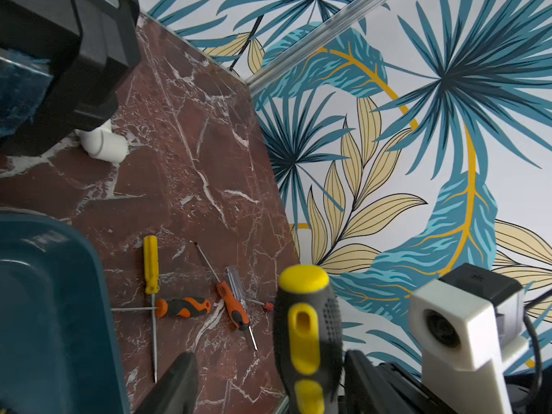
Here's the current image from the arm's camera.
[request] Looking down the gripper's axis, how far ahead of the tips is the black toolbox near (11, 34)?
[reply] The black toolbox near (11, 34): 11.7 centimetres.
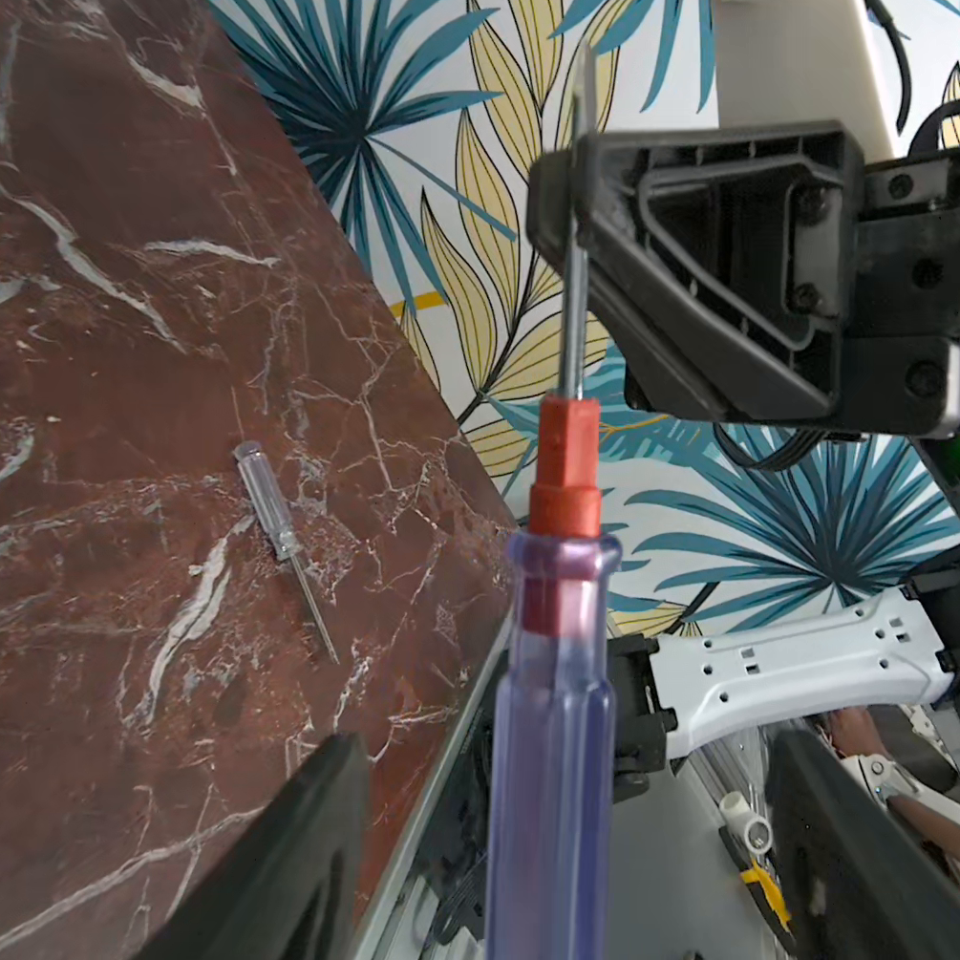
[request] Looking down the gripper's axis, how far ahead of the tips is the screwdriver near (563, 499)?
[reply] The screwdriver near (563, 499): 1.8 centimetres.
